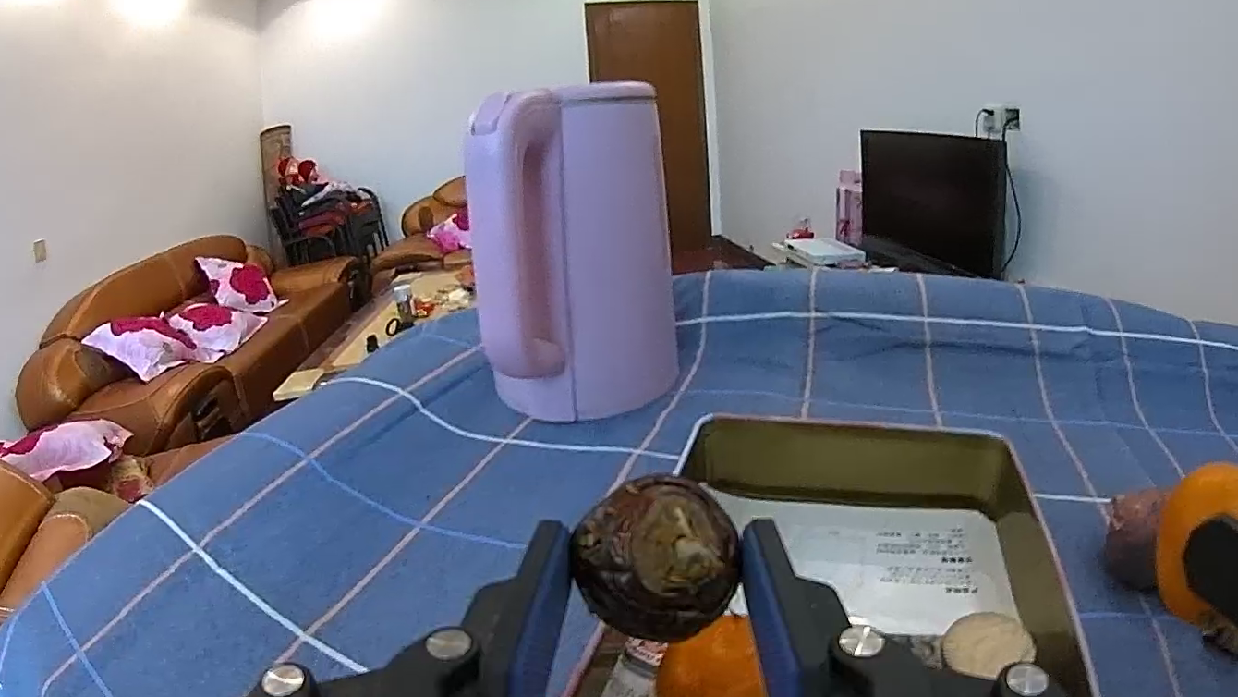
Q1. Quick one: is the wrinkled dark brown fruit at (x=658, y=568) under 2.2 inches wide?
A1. yes

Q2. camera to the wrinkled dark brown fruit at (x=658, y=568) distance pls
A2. ~4.3 inches

